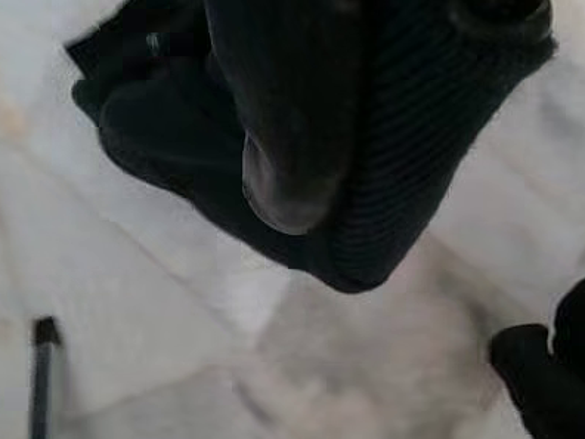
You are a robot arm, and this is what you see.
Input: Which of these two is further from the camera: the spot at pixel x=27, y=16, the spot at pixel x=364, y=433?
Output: The spot at pixel x=364, y=433.
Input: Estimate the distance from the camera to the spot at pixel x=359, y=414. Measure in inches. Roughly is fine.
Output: ~29 inches.
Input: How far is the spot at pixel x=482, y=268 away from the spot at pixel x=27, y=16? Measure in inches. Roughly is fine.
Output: ~22 inches.
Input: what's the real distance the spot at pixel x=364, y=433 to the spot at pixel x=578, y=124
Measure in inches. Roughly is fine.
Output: ~18 inches.
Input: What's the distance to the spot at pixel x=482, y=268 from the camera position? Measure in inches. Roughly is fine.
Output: ~27 inches.
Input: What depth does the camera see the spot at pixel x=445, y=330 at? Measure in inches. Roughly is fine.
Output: ~28 inches.
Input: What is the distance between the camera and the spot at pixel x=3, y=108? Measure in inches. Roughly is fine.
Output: ~25 inches.
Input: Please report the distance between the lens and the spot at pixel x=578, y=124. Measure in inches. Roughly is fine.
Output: ~27 inches.
